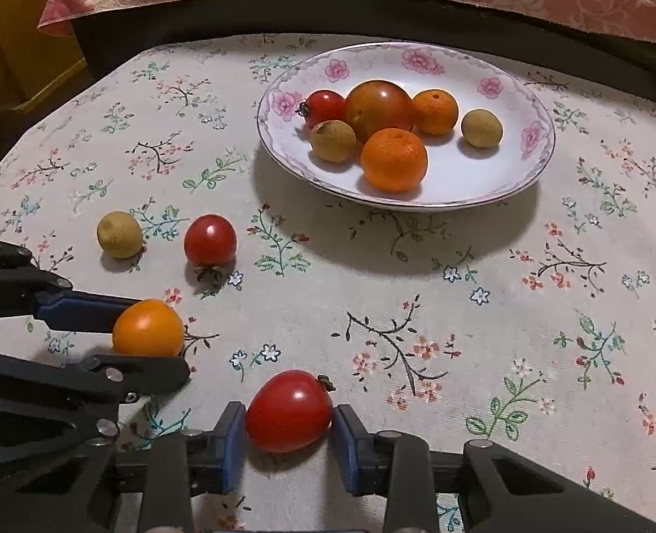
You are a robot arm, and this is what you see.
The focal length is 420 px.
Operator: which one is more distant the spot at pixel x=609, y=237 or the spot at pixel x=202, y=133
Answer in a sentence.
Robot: Depth comparison of the spot at pixel x=609, y=237 and the spot at pixel x=202, y=133: the farther is the spot at pixel x=202, y=133.
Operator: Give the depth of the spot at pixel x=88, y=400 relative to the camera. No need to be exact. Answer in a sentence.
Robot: The spot at pixel x=88, y=400 appears at a camera distance of 11 centimeters.
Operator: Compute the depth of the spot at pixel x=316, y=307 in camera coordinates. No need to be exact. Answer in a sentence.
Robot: Seen from the camera, the spot at pixel x=316, y=307 lies at a depth of 19 centimeters.
